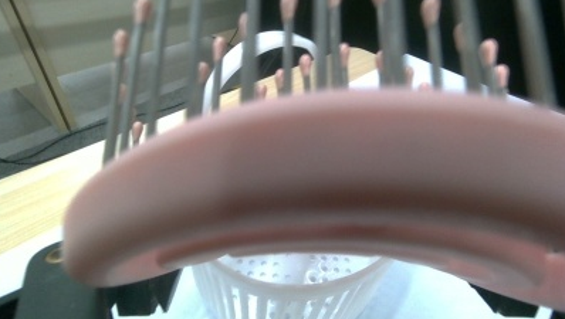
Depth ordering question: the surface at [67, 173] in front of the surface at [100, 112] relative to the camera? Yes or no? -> yes
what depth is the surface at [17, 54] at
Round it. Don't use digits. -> thirty-nine inches
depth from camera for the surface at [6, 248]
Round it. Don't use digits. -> eight inches
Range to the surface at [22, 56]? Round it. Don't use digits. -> thirty-nine inches
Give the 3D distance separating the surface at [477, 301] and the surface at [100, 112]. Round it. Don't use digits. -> fifty-nine inches
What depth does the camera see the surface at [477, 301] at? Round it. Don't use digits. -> eight inches
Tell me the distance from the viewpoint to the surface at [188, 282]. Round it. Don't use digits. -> seven inches
